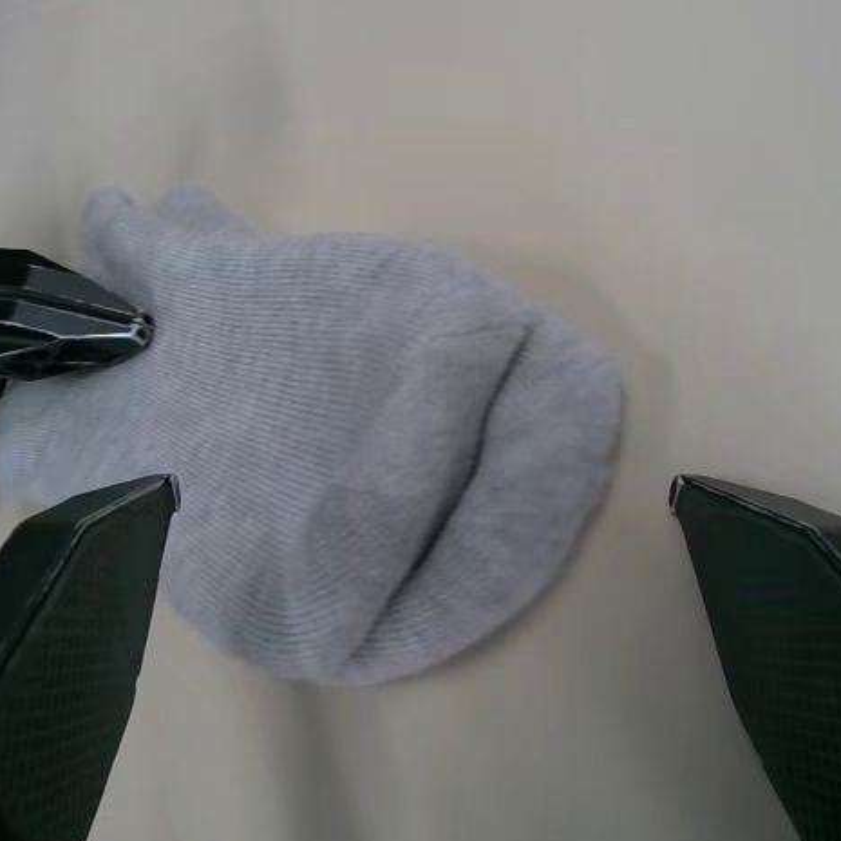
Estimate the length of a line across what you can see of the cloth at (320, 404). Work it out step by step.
Physical size ≈ 8.1 cm
Edges: (215, 643), (394, 239)
Size in the image = sqrt((394 - 215)^2 + (643 - 239)^2) = 442 px
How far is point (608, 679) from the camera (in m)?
0.097
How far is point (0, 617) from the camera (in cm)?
6.2
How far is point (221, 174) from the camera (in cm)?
21.3
